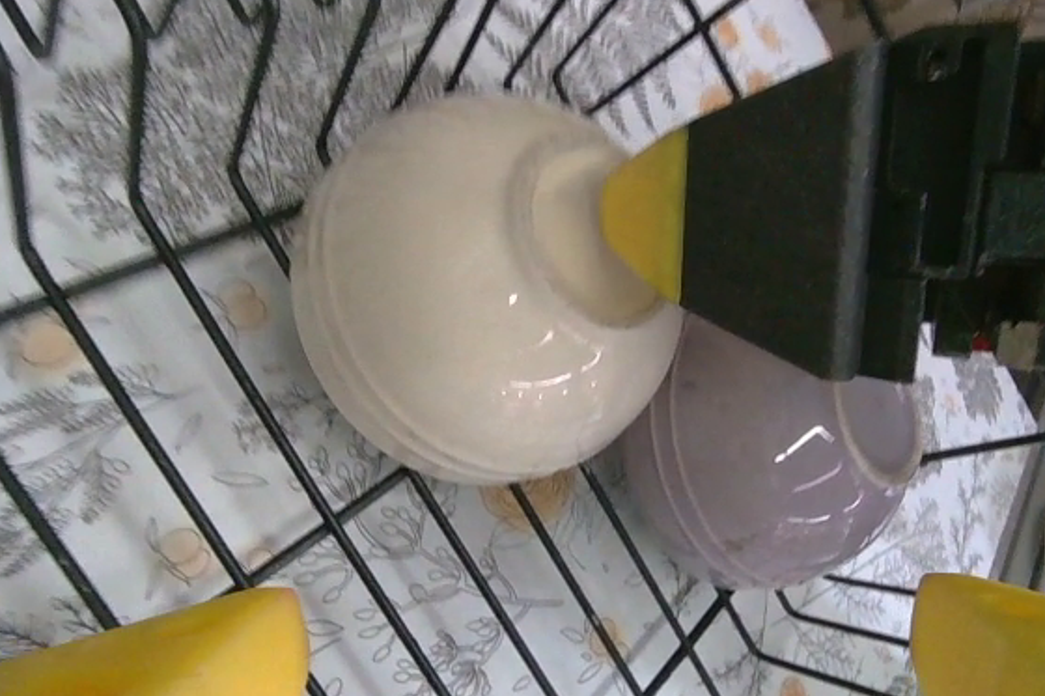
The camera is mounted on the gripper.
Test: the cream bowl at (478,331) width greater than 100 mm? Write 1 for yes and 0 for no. 0
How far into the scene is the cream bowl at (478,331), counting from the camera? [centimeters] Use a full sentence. In camera coordinates, the cream bowl at (478,331) has a depth of 16.3 cm.
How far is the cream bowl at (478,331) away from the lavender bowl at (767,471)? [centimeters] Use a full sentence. Between the cream bowl at (478,331) and the lavender bowl at (767,471), the distance is 10.4 cm.
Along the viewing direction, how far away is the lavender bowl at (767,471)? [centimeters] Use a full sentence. Looking through the camera, the lavender bowl at (767,471) is about 21.8 cm away.
